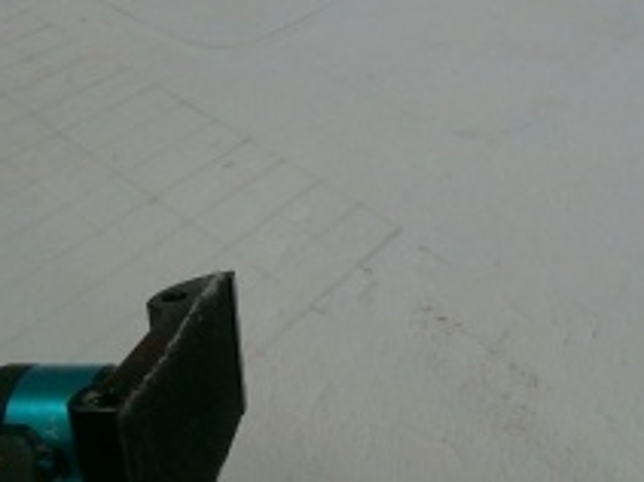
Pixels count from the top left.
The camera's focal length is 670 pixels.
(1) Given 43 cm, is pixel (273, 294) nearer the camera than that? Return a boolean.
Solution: true
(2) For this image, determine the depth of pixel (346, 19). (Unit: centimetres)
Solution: roughly 35 cm
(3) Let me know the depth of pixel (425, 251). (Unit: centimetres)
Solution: roughly 23 cm
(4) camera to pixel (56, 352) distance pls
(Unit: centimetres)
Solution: roughly 20 cm
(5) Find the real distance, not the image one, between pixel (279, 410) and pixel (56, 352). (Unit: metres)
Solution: roughly 0.07 m
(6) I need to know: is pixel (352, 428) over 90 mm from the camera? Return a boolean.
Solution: true
